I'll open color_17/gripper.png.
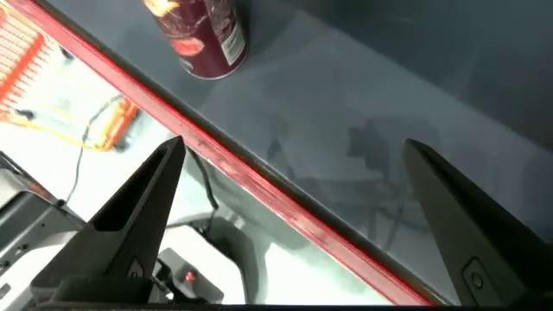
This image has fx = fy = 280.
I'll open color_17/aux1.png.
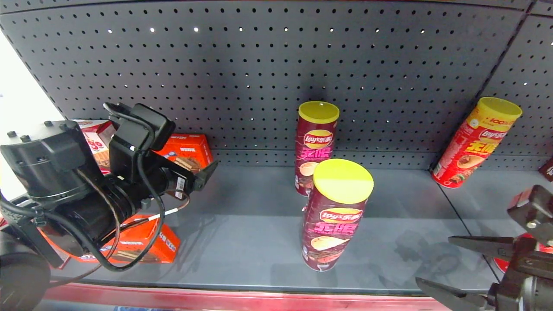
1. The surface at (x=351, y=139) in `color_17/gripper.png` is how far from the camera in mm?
245
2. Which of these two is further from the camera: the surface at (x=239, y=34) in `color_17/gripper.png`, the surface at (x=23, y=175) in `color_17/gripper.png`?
surface at (x=23, y=175) in `color_17/gripper.png`
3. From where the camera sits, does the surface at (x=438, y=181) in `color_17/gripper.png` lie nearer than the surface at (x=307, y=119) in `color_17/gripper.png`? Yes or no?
yes
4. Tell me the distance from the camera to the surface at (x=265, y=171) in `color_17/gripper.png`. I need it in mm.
247
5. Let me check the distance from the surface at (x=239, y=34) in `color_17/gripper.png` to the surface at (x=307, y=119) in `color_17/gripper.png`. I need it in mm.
95
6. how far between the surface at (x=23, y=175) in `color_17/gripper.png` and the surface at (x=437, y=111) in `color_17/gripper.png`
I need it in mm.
504
